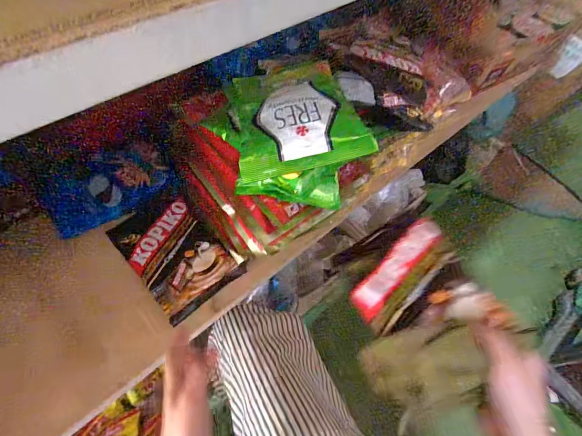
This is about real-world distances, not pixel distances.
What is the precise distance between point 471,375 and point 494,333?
0.148 ft

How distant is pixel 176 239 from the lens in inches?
20.57

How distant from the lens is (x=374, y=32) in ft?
1.783

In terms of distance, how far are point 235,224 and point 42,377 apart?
397mm

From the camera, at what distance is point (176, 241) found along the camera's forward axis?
0.520 metres

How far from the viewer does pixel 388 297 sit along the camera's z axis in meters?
0.396

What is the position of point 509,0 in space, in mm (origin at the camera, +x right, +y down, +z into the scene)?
(473, -475, 755)

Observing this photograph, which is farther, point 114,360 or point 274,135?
point 114,360

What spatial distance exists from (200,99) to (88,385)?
0.527m

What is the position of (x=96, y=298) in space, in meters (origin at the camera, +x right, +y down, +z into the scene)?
(-0.366, 0.152, 0.596)

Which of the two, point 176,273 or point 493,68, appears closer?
point 176,273

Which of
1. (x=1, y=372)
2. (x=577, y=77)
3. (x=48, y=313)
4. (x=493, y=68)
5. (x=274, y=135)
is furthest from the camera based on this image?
(x=577, y=77)

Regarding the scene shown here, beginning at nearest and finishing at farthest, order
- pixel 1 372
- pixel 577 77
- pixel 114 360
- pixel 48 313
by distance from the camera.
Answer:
pixel 1 372, pixel 48 313, pixel 114 360, pixel 577 77

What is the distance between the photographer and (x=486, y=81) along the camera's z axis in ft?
2.686

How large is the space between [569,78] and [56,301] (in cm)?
194.0

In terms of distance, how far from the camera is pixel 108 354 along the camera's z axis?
1.905 feet

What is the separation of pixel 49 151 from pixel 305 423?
582 millimetres

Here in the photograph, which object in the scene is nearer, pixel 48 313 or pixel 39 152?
pixel 39 152

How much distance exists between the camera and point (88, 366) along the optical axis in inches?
21.88

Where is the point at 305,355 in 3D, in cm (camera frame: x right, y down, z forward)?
(2.4, 23.6, 57.2)

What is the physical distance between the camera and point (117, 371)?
586 millimetres

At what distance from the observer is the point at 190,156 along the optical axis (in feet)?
1.893

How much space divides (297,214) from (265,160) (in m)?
0.120
